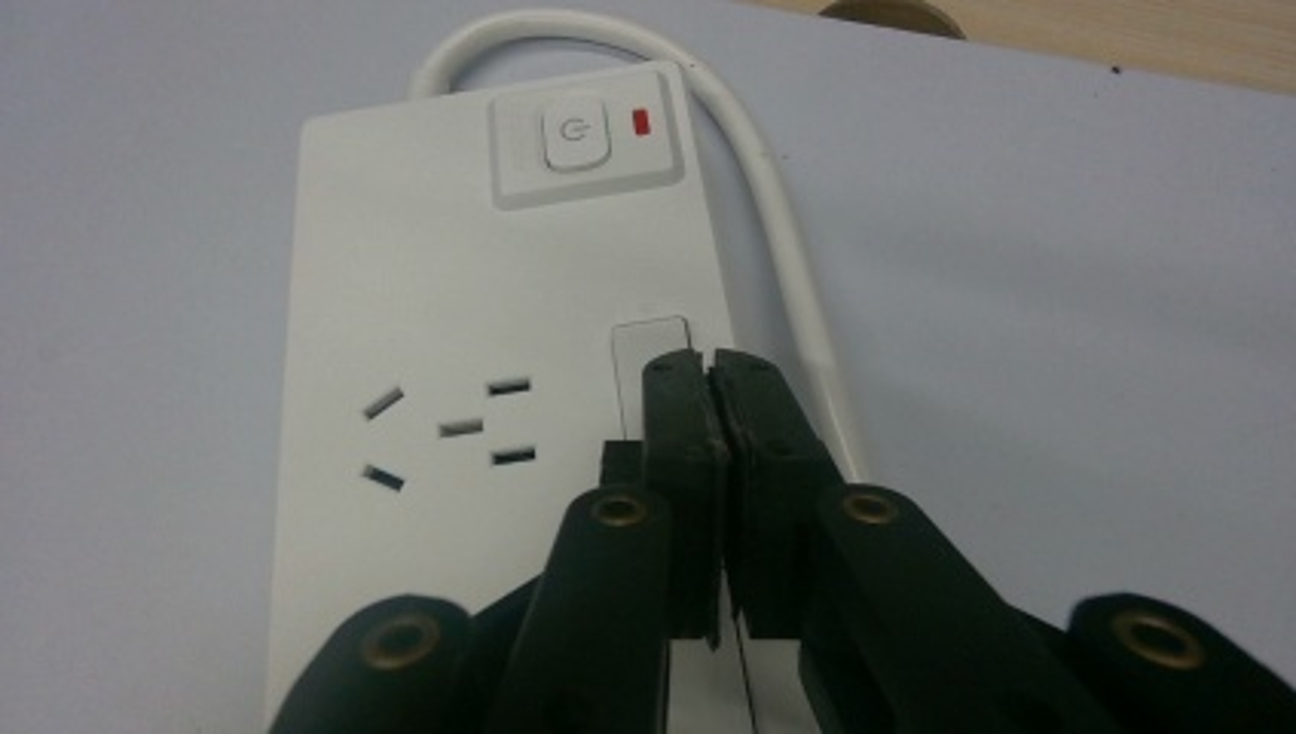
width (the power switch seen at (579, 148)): 0.5 inches
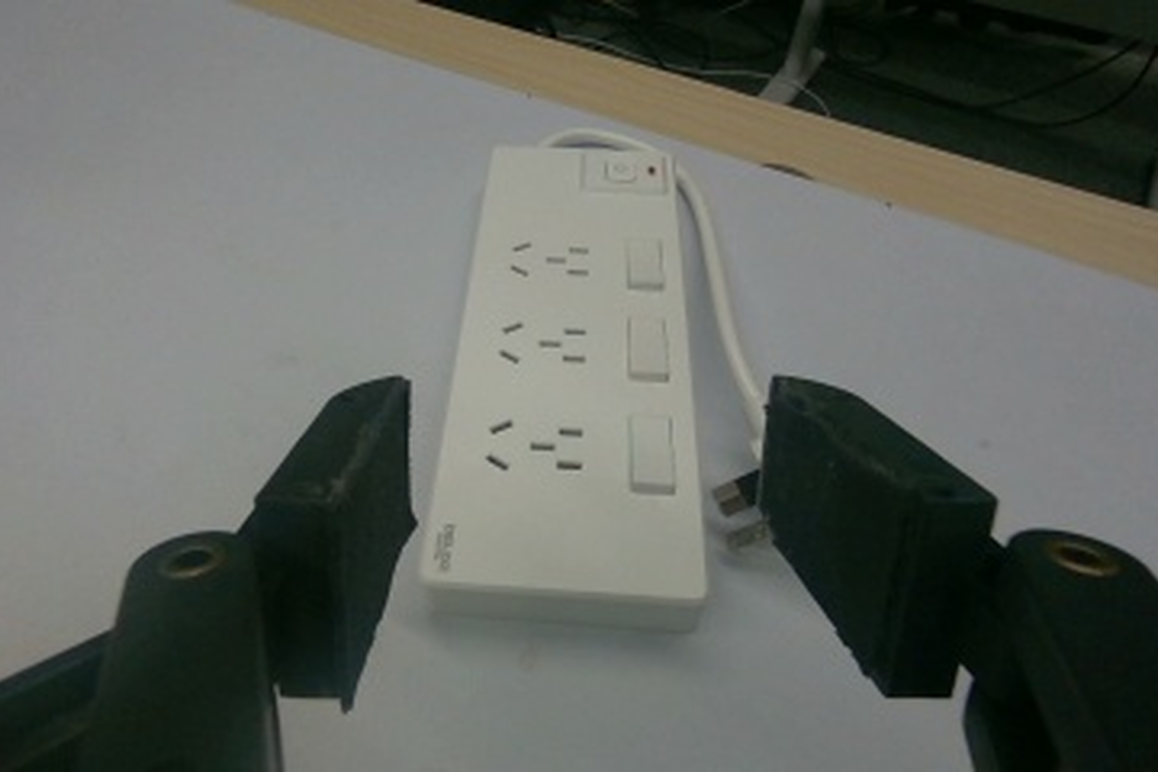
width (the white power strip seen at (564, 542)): 3.2 inches
